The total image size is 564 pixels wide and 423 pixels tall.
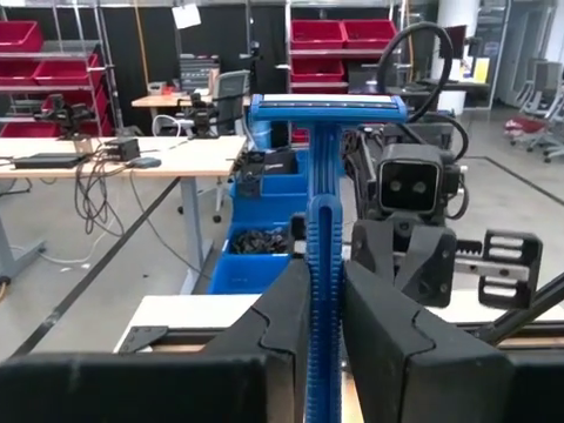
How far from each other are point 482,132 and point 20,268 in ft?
18.67

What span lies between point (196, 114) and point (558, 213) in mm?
2903

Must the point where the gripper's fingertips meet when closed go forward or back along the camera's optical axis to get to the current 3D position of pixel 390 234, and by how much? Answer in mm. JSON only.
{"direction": "forward", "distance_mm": 162}

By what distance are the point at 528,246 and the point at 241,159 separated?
1.86m

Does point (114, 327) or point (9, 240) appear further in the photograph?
point (9, 240)

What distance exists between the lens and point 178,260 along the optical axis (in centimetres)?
244.5

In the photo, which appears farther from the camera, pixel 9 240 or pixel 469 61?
pixel 469 61

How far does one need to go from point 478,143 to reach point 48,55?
525.1 cm

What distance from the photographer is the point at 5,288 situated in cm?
216.8

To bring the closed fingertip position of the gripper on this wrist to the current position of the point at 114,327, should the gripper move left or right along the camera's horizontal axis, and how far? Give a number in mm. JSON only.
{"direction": "left", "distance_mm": 830}

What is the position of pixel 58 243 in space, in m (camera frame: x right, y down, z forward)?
(-1.547, 0.224, 2.648)

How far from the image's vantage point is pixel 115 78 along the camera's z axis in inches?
168.50

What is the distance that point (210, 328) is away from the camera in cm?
60.9

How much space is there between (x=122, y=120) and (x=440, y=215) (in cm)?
455.5

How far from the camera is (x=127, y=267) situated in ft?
7.79

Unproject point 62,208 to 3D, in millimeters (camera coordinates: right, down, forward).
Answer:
(-1835, -24, 3211)

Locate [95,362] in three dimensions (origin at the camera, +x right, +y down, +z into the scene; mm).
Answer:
(-17, 14, 35)

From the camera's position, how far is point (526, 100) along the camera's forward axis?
4.75m

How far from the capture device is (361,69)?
3941mm

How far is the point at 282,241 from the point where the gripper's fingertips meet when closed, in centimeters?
217.7

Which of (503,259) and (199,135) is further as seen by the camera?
(199,135)

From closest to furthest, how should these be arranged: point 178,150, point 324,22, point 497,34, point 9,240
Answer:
point 178,150
point 9,240
point 324,22
point 497,34

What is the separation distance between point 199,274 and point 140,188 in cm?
174.7

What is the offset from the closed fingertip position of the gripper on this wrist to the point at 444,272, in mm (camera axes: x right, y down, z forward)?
(100, 22, 150)

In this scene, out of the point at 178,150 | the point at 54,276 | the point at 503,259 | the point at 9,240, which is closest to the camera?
the point at 503,259

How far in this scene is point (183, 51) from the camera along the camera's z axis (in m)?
4.29

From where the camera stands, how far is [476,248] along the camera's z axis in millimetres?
275
